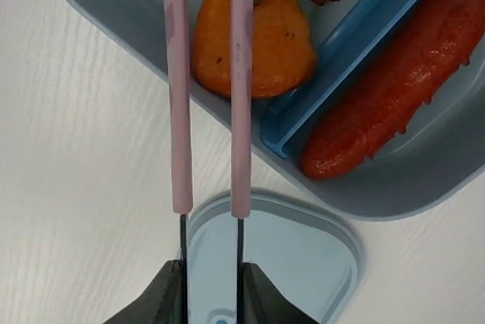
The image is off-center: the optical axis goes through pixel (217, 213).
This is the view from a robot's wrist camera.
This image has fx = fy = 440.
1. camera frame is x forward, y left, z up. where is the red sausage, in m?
(0.151, -0.082, 0.069)
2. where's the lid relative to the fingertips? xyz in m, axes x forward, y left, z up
(0.090, -0.049, 0.000)
